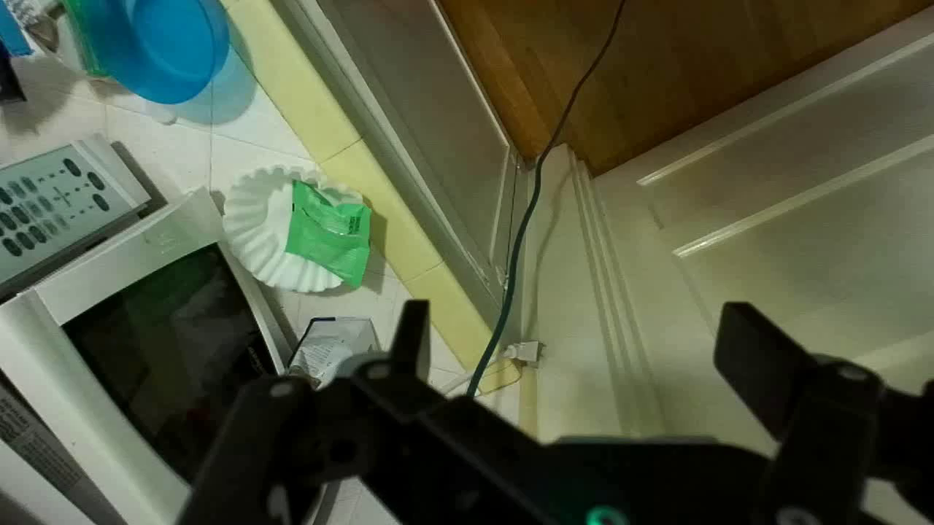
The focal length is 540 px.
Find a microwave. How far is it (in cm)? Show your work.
Pixel: (161, 350)
Opposite edges: (54, 432), (267, 304)
Size in pixels = √((267 - 54)² + (432 - 304)²) = 249 px
Physical size ≈ 23.3 cm
Depth = focal length · physical size / size in pixels = 540 · 23.3 / 249 = 50.5 cm
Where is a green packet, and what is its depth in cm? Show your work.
Pixel: (328, 232)
Opposite edges: (317, 263), (339, 194)
Size in pixels = √((339 - 317)² + (263 - 194)²) = 72 px
Physical size ≈ 7.9 cm
Depth = focal length · physical size / size in pixels = 540 · 7.9 / 72 = 59.2 cm
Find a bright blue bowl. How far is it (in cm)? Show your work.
Pixel: (164, 50)
Opposite edges: (95, 52), (227, 52)
Size in pixels = 227 - 95 = 132 px
Physical size ≈ 11.1 cm
Depth = focal length · physical size / size in pixels = 540 · 11.1 / 132 = 45.4 cm
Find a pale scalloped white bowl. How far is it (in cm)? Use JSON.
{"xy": [253, 230], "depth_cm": 56.1}
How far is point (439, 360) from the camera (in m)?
0.64
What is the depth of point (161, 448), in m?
0.44
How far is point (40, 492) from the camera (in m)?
0.41
